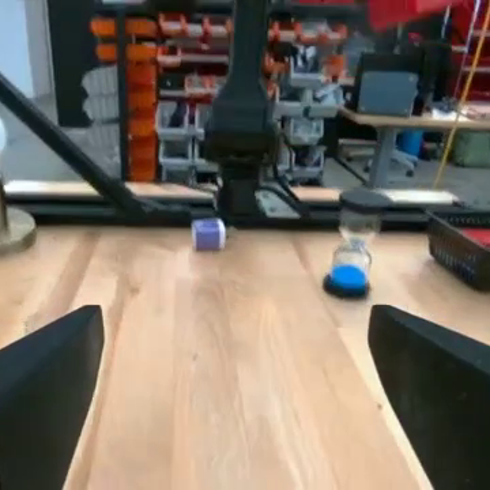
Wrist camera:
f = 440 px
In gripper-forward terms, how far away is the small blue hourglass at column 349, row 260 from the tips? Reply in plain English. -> About 30.3 centimetres, forward only.
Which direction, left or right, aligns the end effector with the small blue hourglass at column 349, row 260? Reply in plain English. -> That's right.
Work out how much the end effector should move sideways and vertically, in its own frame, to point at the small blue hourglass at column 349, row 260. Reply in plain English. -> It's 14.2 centimetres to the right and 10.8 centimetres down in the gripper's frame.
